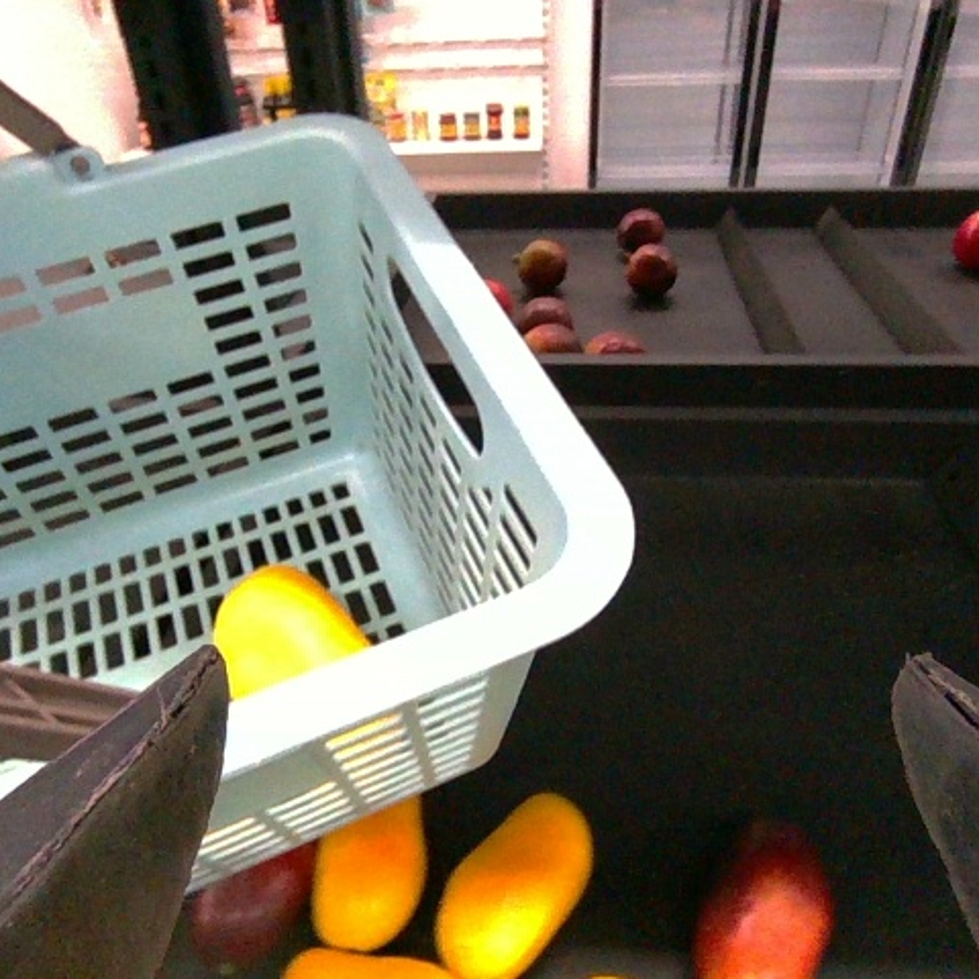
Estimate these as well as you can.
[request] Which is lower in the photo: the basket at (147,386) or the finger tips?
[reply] The finger tips.
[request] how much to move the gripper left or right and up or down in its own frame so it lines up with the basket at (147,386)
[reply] Left: 18.5 cm, down: 8.6 cm.
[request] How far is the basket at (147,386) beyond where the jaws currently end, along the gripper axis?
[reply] 30.7 cm.
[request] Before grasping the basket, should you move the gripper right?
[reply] No.
